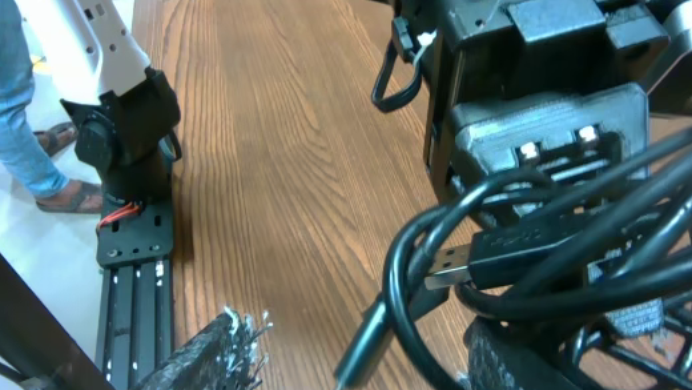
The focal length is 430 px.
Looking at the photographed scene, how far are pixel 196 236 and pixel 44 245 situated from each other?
1122 mm

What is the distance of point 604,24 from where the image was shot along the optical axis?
0.408ft

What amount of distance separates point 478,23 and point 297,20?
0.80 meters

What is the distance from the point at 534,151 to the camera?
13.8 cm

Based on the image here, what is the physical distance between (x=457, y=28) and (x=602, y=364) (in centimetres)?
44.7

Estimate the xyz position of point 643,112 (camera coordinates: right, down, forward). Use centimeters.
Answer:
(9.8, -2.7, 13.6)

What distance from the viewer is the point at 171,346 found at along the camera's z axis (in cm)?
38.3

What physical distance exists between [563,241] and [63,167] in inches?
68.87

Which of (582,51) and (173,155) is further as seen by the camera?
(173,155)

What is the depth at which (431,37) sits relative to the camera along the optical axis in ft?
0.56

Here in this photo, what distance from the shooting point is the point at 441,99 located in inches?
6.19

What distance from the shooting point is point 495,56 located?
0.436ft

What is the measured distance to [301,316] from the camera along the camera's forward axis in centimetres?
44.0

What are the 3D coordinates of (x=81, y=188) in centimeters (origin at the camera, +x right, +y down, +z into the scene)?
(-84.6, -2.3, 141.9)

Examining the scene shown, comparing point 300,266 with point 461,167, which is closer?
point 461,167

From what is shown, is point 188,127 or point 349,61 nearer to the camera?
point 188,127

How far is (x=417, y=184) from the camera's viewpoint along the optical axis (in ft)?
1.92

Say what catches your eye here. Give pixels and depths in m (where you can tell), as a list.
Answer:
- cables (570, 252)
- rail mount (131, 292): 0.412 m
- dangling plug (373, 346)
